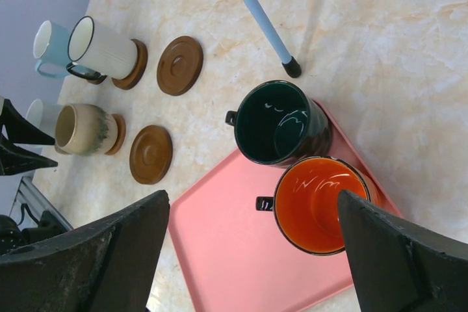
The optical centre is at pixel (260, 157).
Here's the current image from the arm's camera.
### Compute the offset of the dark green cup from the fingertips (where they meet when closed) in the camera frame, x right, y down, z forward, in millimetres.
(29, -65, 213)

